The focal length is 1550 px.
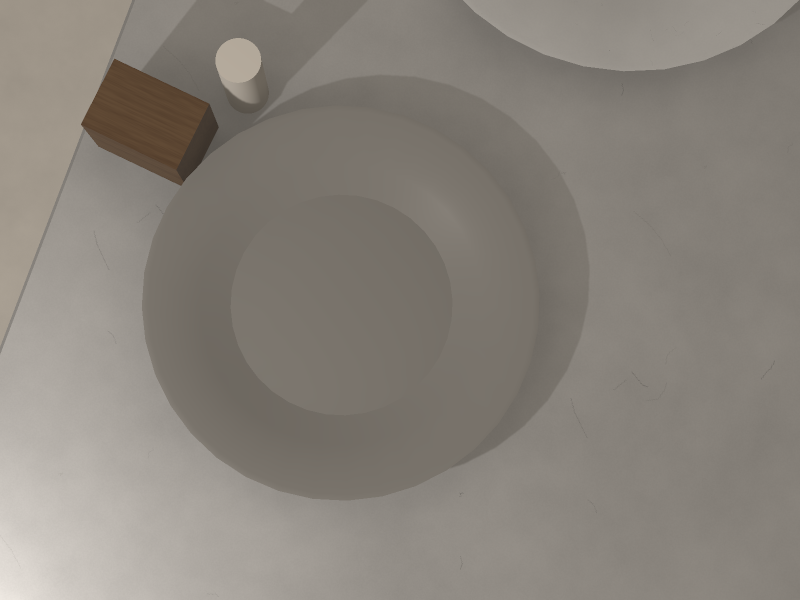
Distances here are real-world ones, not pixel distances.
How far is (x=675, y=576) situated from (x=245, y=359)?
25.6cm

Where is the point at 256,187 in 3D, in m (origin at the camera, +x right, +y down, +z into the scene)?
(-0.077, -0.060, 0.829)

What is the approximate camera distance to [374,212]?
836 mm

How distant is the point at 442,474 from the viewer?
0.826m

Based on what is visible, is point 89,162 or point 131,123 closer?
point 131,123

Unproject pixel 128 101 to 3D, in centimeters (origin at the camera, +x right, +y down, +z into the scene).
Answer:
(-13.8, -10.1, 78.7)

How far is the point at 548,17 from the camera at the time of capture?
33.12 inches

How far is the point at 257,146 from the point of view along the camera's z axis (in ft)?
2.699

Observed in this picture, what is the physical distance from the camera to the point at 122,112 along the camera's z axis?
30.98 inches

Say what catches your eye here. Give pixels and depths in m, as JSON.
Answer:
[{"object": "plate", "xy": [340, 303], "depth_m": 0.831}, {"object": "block", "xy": [150, 123], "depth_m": 0.787}]

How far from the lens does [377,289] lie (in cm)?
83.2

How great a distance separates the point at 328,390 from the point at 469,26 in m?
0.215

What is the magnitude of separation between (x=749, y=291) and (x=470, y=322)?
0.504ft

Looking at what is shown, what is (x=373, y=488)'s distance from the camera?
0.802 meters

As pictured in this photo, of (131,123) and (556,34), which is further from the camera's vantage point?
(556,34)

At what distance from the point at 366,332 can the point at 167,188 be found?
0.133 meters

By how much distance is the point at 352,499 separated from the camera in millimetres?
801
